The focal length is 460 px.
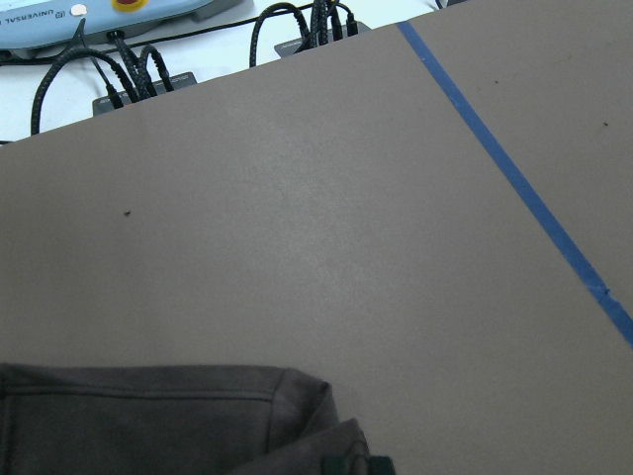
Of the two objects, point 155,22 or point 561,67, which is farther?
point 155,22

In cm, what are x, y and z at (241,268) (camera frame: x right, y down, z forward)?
(-4.1, 1.7, 24.4)

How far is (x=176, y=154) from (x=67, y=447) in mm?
165

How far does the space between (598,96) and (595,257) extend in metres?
0.124

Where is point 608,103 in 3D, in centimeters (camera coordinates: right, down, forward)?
(19.2, -8.7, 30.0)

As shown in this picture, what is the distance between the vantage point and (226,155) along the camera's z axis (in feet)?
0.915

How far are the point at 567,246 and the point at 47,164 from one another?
304mm

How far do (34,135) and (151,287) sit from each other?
0.154 m

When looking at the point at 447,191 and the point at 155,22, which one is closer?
the point at 447,191

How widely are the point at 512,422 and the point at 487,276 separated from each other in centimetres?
7.2

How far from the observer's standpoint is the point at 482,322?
231 millimetres

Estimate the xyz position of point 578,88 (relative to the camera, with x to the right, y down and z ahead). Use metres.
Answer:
(0.175, -0.099, 0.306)

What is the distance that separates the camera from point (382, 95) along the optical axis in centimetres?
30.3

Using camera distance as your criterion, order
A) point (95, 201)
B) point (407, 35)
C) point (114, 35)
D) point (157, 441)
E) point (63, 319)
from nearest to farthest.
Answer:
1. point (157, 441)
2. point (63, 319)
3. point (95, 201)
4. point (407, 35)
5. point (114, 35)

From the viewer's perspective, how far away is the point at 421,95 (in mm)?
303

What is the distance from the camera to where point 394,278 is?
0.242m

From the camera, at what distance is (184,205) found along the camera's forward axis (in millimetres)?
263

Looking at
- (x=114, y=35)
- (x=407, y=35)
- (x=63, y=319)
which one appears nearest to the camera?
(x=63, y=319)

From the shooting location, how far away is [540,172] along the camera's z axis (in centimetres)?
27.4

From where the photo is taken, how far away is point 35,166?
0.275 m

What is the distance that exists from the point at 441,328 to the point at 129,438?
0.509ft

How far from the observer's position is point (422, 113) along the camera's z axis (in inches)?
11.63
